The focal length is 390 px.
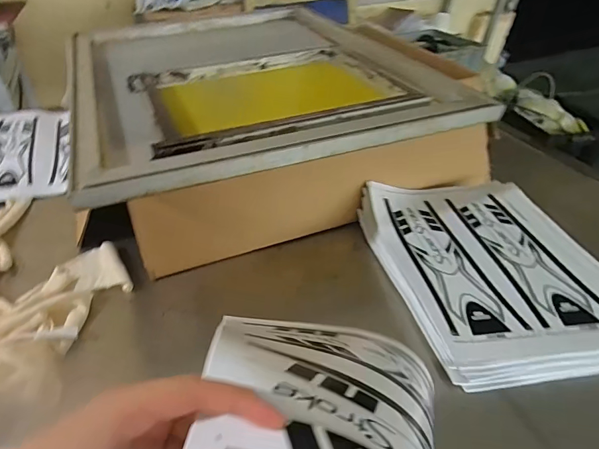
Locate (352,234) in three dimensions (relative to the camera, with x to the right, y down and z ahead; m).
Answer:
(0.086, 0.017, 0.672)

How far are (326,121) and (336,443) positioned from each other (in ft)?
1.469

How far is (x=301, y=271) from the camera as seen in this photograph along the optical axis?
0.615 metres

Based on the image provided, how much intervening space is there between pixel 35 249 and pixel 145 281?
0.223m

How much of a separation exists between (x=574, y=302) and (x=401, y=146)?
12.78 inches

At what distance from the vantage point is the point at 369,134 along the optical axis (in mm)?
533

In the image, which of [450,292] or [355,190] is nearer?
[450,292]

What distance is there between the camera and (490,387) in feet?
1.507

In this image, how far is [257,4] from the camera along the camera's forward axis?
5.779ft

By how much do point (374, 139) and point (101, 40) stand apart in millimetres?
698

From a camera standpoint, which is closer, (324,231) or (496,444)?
(496,444)

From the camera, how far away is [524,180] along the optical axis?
892mm

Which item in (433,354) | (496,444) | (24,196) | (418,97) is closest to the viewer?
(496,444)

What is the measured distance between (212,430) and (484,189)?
67.7cm

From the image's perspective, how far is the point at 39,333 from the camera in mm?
457

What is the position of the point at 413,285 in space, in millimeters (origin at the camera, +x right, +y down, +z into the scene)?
(152, 84, 552)

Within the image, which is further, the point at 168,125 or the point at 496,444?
the point at 168,125

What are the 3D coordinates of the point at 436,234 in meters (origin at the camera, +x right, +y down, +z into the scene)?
(0.207, 0.017, 0.634)

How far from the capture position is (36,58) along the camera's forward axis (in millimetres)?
1719

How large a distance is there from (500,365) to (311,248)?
300mm

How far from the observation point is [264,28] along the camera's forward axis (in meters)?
0.964

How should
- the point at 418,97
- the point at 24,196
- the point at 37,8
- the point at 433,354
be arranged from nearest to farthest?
the point at 433,354 → the point at 418,97 → the point at 24,196 → the point at 37,8

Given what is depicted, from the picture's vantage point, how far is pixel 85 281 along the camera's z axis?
0.551 metres
